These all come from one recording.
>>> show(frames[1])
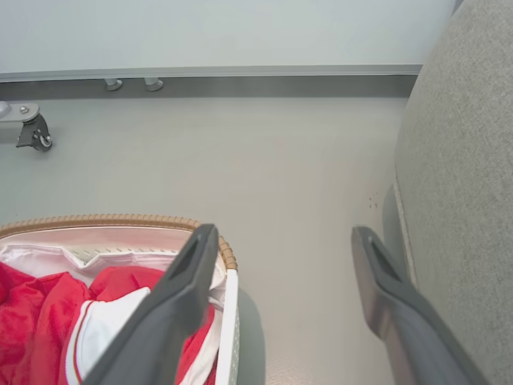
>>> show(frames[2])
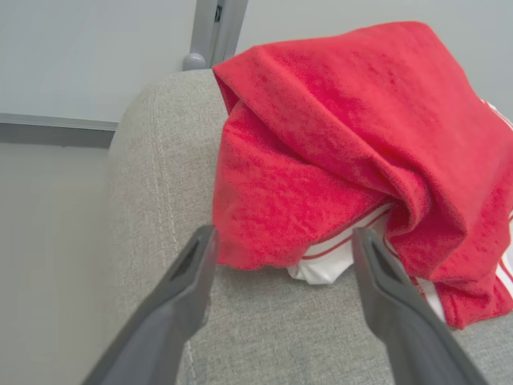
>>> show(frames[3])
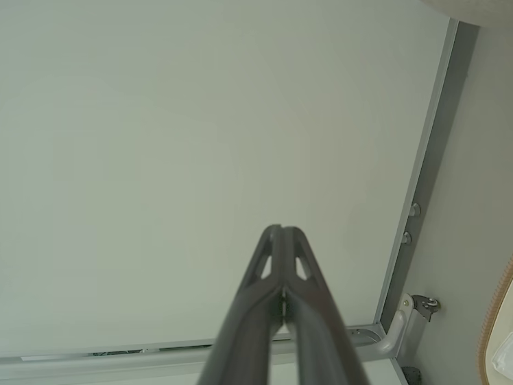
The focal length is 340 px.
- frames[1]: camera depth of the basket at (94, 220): 34.9 cm
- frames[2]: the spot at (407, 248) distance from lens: 16.2 cm
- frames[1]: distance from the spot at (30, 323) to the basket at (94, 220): 10.7 cm
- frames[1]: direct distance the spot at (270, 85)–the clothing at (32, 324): 57.2 cm
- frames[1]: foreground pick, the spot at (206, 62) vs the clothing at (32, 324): The clothing at (32, 324)
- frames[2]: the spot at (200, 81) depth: 33.5 cm
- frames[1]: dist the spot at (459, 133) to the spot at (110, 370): 24.6 cm
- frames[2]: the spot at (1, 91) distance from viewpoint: 56.0 cm
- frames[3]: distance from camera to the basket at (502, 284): 40.7 cm
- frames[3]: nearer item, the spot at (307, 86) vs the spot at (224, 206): The spot at (307, 86)
